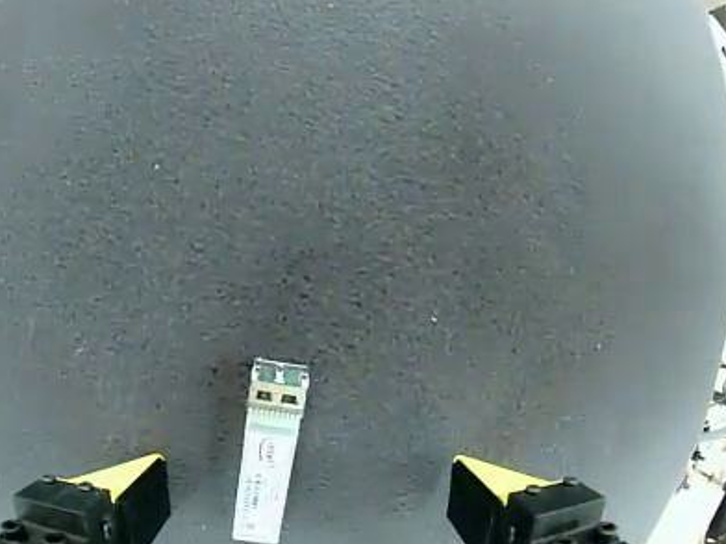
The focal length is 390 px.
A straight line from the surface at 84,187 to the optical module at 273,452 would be 89 millimetres long.
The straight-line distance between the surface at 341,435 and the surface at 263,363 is 31 millimetres.
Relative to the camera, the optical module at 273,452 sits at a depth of 90 millimetres.
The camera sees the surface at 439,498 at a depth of 109 millimetres.
